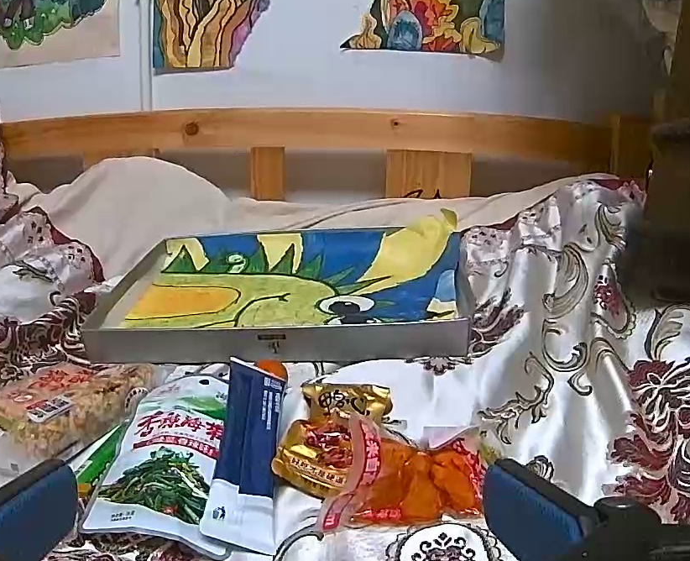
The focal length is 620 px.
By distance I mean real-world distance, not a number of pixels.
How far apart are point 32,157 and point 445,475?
32.27 inches

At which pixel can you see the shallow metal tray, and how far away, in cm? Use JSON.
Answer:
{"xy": [279, 343], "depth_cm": 53.0}

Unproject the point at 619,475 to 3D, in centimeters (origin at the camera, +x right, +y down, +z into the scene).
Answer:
(17.6, 11.9, 35.6)

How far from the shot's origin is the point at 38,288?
0.640m

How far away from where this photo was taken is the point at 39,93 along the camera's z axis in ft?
2.994

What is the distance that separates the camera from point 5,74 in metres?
0.903

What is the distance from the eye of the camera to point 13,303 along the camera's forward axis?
0.594 m

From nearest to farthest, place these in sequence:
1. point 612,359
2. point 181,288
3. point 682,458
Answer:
point 682,458 < point 612,359 < point 181,288

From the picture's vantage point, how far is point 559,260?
0.621 meters

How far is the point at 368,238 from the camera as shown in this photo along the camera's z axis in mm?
748

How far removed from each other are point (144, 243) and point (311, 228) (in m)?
0.217

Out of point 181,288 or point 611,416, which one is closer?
point 611,416

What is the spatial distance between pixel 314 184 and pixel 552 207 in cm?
34.5

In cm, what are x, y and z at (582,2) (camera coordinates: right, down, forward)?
(36.2, -41.6, 83.0)

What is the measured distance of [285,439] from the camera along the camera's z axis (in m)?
0.397

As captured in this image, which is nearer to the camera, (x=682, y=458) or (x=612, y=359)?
(x=682, y=458)

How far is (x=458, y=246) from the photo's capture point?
2.176ft

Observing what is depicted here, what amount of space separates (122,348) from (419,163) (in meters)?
0.490
